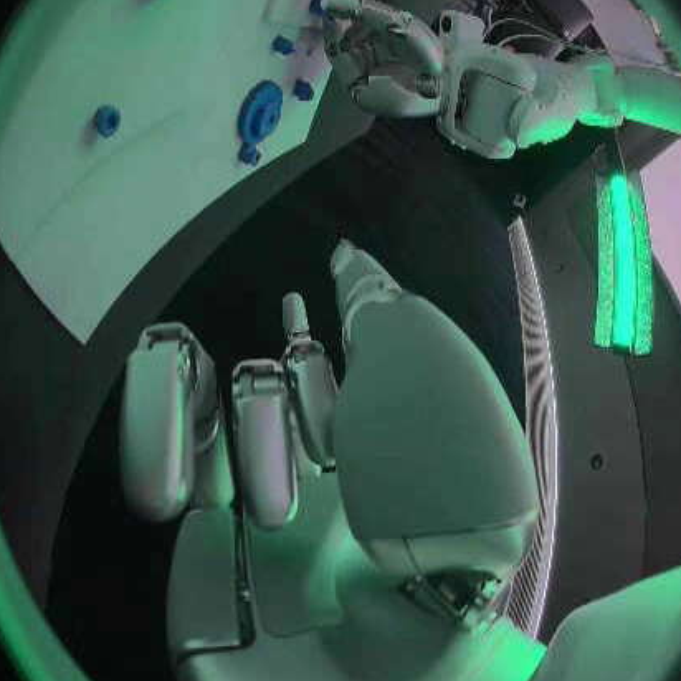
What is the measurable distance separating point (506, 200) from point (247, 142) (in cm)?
276.9

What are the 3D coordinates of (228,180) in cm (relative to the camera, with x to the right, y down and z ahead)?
(-13.7, -15.4, 22.6)

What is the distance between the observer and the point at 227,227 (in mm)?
299

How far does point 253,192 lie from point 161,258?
0.569 ft

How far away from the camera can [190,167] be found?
0.158 metres

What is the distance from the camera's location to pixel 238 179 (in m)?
0.240

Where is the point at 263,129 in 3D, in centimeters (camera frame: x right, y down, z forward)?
(-8.5, -17.9, 19.0)

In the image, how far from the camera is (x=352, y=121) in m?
0.457

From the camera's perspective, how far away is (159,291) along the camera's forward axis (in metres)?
0.219

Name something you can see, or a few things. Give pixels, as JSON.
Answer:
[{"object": "bare palm", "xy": [303, 564]}]

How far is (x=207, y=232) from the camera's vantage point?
257 mm

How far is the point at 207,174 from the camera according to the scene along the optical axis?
18.4 cm

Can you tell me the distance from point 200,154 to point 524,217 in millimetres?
2817

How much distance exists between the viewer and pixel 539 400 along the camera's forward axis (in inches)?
38.86

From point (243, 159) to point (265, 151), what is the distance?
0.183 ft
